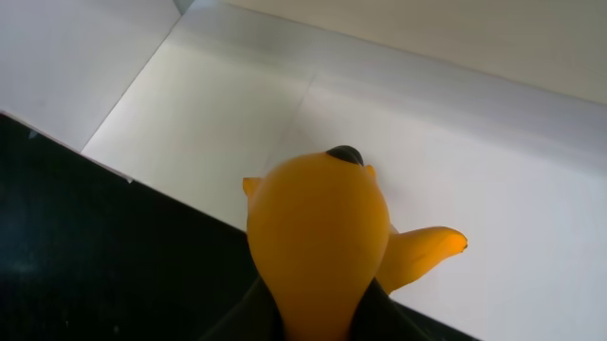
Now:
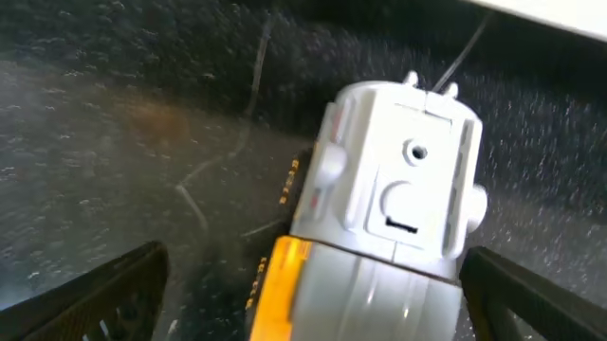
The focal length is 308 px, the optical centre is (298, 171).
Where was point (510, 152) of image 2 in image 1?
out of view
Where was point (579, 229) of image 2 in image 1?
out of view
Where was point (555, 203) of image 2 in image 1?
out of view
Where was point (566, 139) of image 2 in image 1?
out of view
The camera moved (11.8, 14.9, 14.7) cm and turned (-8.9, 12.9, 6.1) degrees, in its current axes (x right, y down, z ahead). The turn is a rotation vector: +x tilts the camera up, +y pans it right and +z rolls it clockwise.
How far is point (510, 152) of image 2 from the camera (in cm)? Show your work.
In image 1: out of view, so can't triangulate
Depth by eye: about 16.7 cm
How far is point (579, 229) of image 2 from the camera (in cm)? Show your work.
In image 1: out of view, so can't triangulate
Depth by eye: about 15.8 cm
